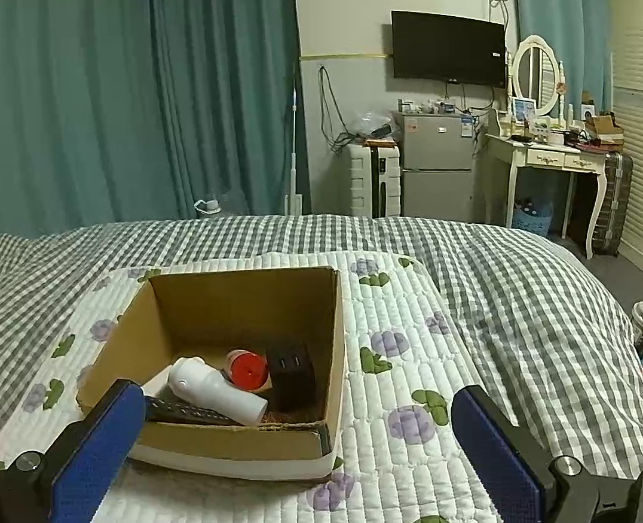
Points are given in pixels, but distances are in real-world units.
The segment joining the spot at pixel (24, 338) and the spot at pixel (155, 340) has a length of 209 millimeters.
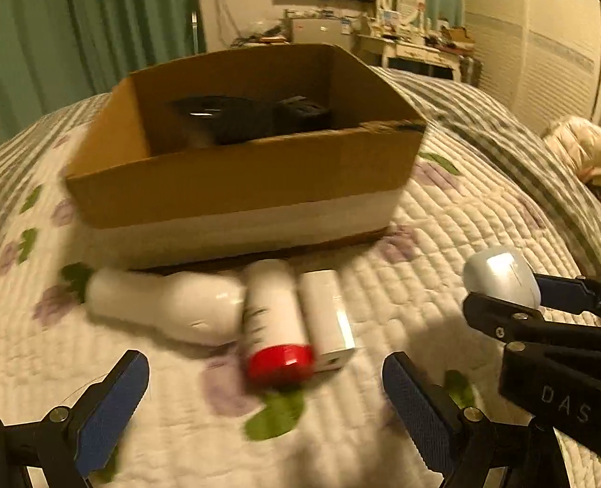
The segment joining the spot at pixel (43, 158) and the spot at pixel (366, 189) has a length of 440 millimeters.
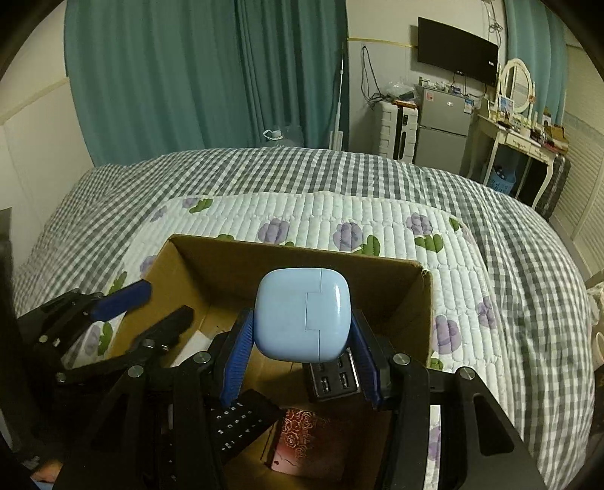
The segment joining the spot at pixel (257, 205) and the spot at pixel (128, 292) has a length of 248 millimeters.
